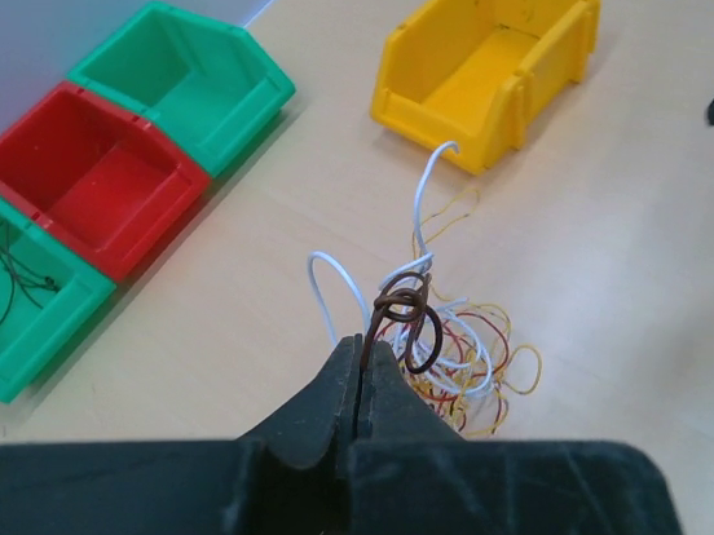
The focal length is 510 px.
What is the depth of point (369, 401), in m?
0.096
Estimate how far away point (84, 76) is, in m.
0.478
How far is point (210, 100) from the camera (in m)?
0.534
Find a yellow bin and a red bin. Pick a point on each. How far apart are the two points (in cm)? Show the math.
Yellow bin: pixel (474, 66), depth: about 47.7 cm
Red bin: pixel (82, 166), depth: about 51.2 cm
Offset across the image: about 40.3 cm
Depth offset = 51.2 - 47.7 = 3.5 cm
Distance = sqrt(offset across the image^2 + depth offset^2) = sqrt(40.3^2 + 3.5^2) = 40.5 cm
